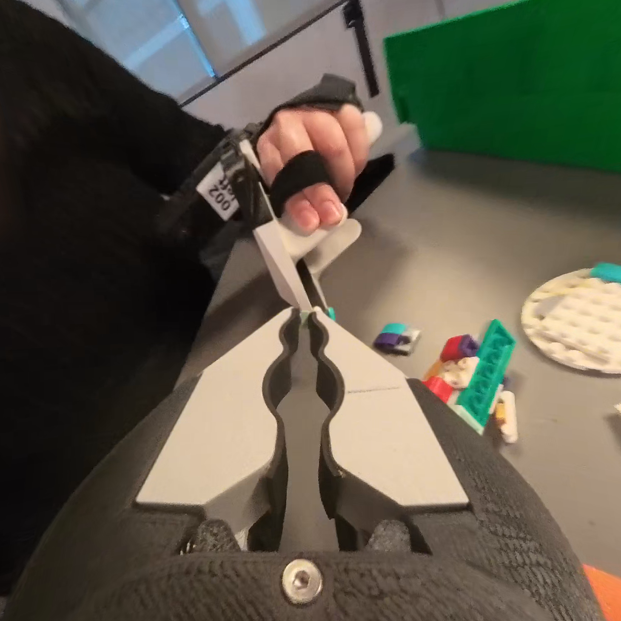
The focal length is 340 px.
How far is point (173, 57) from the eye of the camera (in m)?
2.572

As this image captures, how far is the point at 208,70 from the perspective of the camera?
260.3 cm

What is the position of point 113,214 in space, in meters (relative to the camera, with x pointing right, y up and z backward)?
(-0.167, 0.080, -0.296)

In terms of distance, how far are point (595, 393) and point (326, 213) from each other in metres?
0.162

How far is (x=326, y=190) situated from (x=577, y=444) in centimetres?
18.0

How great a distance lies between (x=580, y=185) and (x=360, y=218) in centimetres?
16.2

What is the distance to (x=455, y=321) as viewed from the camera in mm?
201

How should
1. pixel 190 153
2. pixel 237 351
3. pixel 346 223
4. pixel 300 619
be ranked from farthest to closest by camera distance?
pixel 190 153, pixel 346 223, pixel 237 351, pixel 300 619

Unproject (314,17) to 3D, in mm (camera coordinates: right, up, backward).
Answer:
(24, 1829, -2356)

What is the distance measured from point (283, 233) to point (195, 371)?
13.8 centimetres

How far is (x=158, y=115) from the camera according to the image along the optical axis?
1.279 feet

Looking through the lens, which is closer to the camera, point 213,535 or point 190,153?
point 213,535

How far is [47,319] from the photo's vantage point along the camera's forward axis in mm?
231

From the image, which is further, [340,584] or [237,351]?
[237,351]

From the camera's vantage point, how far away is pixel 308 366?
22.5 cm

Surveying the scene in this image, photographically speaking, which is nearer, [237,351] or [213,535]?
[213,535]

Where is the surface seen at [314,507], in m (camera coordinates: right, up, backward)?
(0.002, -0.094, -0.155)

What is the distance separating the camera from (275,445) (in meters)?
0.073

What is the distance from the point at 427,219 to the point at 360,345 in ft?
0.690

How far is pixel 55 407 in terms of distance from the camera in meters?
0.225

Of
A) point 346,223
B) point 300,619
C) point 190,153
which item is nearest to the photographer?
point 300,619

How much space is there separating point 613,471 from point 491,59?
0.856 feet

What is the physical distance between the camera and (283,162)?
0.782 feet
